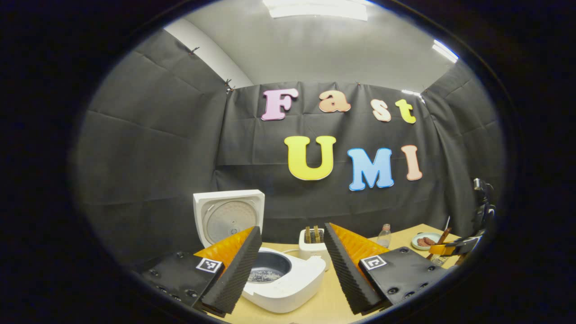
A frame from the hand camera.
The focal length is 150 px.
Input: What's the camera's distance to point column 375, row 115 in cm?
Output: 95.4
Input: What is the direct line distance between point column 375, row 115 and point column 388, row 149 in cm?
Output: 33.1
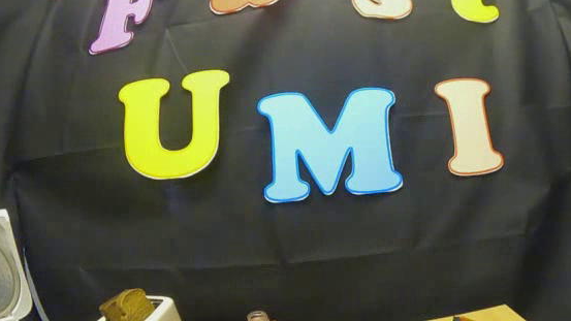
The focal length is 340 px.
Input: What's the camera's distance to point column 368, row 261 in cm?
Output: 78.3
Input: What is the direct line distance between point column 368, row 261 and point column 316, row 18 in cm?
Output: 76.9
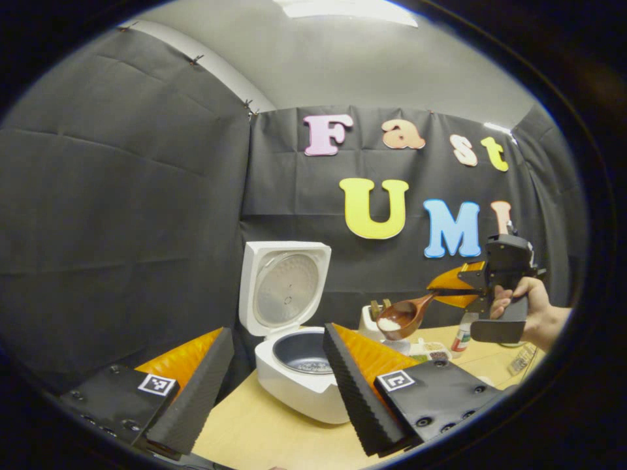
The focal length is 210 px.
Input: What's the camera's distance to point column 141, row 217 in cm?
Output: 51.0
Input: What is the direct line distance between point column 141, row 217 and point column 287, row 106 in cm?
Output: 327.3
